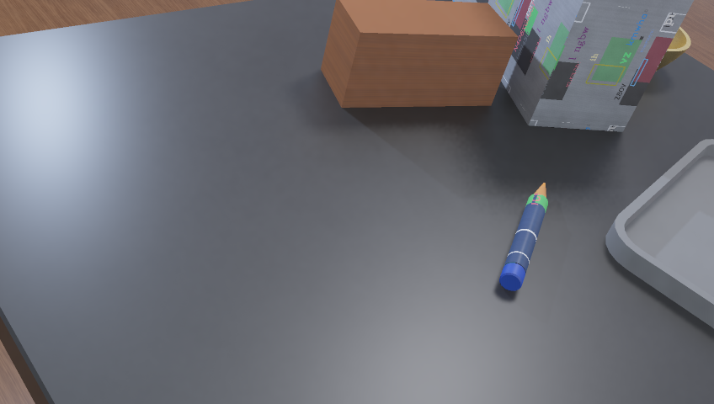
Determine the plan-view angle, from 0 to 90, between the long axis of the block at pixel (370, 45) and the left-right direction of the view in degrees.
20°
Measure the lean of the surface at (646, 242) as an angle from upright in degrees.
90°
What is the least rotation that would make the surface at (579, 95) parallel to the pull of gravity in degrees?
0°
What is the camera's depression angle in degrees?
39°
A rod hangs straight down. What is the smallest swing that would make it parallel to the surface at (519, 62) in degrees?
0°
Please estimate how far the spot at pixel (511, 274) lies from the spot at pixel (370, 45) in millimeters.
230mm
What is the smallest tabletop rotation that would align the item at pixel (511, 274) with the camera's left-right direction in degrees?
68°
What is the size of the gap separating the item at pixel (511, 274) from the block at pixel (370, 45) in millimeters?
122mm
